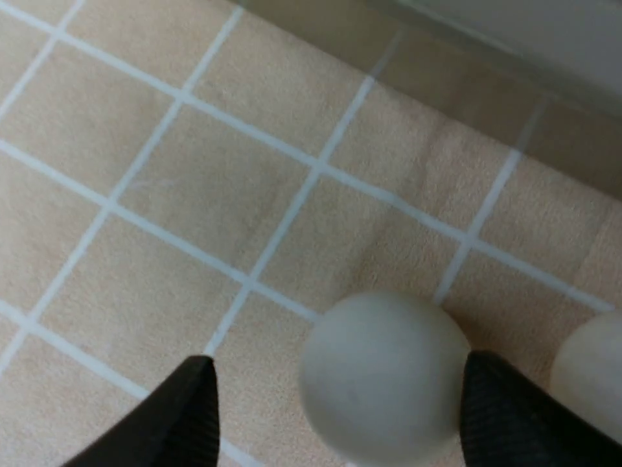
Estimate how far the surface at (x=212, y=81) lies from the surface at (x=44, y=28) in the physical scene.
6.0 cm.

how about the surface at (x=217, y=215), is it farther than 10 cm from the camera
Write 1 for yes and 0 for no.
1

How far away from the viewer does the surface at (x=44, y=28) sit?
19.2 cm.

